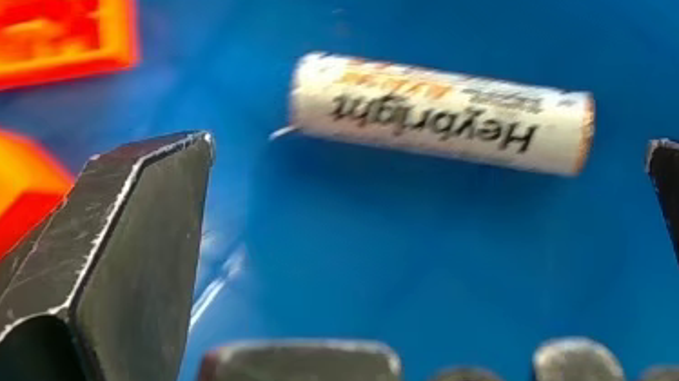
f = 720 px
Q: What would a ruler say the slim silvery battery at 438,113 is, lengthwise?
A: 5 cm
